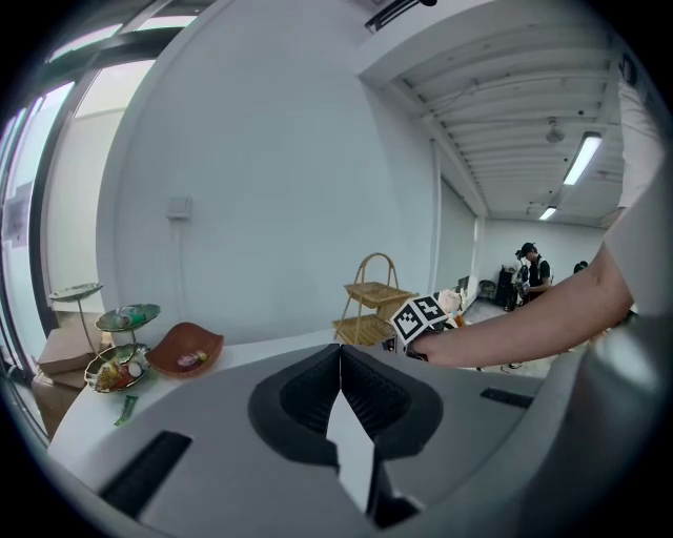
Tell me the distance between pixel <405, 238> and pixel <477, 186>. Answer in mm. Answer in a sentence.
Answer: In the real scene, pixel <405, 238> and pixel <477, 186> are separated by 2852mm, point to point.
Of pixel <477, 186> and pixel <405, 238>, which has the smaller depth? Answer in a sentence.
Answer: Looking at pixel <477, 186> and pixel <405, 238>, the camera sits closer to pixel <405, 238>.
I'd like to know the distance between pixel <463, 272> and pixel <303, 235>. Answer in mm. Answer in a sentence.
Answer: Pixel <463, 272> and pixel <303, 235> sit about 3447mm from each other.
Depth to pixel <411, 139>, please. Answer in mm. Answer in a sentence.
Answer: Pixel <411, 139> appears at a camera distance of 1116mm.
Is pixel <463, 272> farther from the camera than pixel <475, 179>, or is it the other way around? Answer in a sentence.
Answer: From the camera's viewpoint, the farther of pixel <463, 272> and pixel <475, 179> is pixel <463, 272>.
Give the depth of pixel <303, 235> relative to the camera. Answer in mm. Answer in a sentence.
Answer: Pixel <303, 235> has a depth from the camera of 706mm.
